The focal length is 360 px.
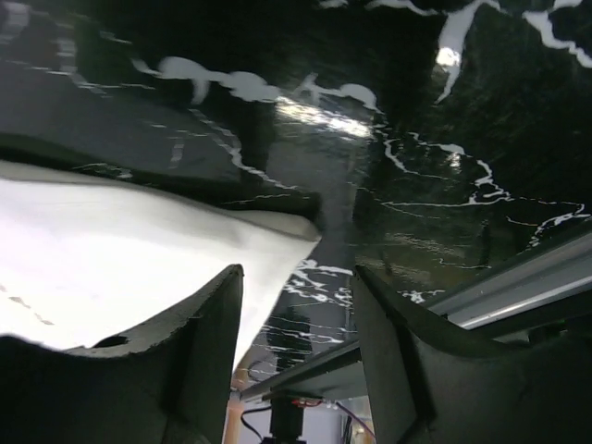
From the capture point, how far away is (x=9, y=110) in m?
0.103

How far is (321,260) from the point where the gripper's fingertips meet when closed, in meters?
0.024

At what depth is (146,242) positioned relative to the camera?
0.519 feet

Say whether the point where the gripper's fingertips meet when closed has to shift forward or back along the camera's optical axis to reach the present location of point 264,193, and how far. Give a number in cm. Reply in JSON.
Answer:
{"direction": "back", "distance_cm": 2.2}

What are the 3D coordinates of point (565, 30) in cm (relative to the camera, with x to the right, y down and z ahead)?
(5.2, -3.9, 7.1)

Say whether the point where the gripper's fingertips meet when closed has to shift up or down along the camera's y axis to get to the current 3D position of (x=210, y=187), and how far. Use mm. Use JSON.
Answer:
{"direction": "up", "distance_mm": 33}

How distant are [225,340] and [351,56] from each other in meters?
0.092

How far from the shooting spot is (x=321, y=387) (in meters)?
0.531

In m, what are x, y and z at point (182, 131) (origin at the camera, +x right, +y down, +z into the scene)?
(-0.034, -0.027, 0.104)

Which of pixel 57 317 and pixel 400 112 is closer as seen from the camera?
pixel 400 112

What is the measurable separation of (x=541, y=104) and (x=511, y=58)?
17mm

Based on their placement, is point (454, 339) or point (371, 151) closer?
point (454, 339)

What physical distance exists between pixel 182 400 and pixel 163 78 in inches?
2.96

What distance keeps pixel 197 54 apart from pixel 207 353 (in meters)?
0.075

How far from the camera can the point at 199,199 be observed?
0.134 metres

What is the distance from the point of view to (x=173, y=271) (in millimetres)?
187

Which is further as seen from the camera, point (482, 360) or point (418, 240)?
point (418, 240)

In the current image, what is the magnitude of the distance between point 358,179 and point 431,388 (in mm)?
69

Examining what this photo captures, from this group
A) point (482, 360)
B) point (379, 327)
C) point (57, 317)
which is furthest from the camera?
point (57, 317)

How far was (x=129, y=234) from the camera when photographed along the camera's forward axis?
153 mm

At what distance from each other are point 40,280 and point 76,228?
100mm

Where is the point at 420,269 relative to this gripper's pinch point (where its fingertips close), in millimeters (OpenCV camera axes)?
(58, 1, 20)

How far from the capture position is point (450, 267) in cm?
16.5

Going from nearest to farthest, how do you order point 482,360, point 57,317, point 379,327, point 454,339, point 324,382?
point 482,360 < point 454,339 < point 379,327 < point 57,317 < point 324,382

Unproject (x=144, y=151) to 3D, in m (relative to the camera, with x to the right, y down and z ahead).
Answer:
(-0.049, -0.023, 0.113)

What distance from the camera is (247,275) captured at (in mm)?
179

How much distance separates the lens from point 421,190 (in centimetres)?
11.8
